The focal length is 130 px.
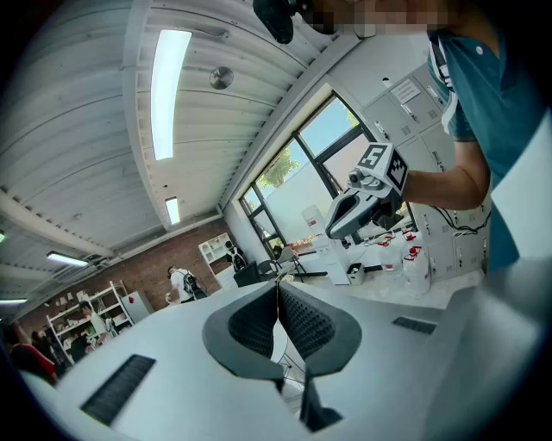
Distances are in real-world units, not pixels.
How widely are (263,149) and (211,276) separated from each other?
5045mm

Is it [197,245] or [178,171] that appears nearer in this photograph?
[178,171]

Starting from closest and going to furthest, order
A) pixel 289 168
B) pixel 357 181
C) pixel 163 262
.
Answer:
1. pixel 357 181
2. pixel 289 168
3. pixel 163 262

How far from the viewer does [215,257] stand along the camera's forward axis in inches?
193.57

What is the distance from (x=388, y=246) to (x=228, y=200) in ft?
16.720

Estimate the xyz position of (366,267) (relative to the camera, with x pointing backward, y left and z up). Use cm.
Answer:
(-223.3, -184.4, -100.8)

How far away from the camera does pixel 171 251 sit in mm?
4272

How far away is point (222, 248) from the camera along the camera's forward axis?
17.161 feet

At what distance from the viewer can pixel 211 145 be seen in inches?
93.38

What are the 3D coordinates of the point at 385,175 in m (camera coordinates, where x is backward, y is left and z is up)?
(-0.161, -0.173, 0.067)

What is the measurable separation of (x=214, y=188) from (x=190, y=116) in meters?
2.835

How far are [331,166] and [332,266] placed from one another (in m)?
2.102

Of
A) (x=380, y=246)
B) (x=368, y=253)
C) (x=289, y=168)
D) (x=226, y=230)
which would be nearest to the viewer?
(x=380, y=246)

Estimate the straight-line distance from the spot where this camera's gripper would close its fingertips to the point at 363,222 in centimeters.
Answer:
17.7

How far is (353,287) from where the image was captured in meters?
2.115

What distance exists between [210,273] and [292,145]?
542.3 cm

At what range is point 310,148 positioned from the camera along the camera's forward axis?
2721 mm

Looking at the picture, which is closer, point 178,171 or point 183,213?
point 178,171

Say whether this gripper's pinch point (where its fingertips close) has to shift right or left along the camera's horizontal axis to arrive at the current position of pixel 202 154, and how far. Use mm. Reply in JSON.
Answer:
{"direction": "left", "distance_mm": 1590}

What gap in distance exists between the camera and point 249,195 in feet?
16.048

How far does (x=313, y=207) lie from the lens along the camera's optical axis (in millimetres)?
2495

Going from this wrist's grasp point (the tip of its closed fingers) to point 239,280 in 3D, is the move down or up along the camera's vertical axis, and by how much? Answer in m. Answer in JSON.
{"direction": "down", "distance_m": 1.265}

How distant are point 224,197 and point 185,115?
375.7 cm

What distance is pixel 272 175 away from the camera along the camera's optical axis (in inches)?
147.59

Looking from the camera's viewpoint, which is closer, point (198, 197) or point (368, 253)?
point (368, 253)

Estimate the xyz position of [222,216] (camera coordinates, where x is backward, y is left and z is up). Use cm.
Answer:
(-578.1, 247.0, 6.5)

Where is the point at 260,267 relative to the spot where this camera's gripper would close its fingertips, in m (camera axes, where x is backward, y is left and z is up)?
(-3.899, 0.498, -1.543)
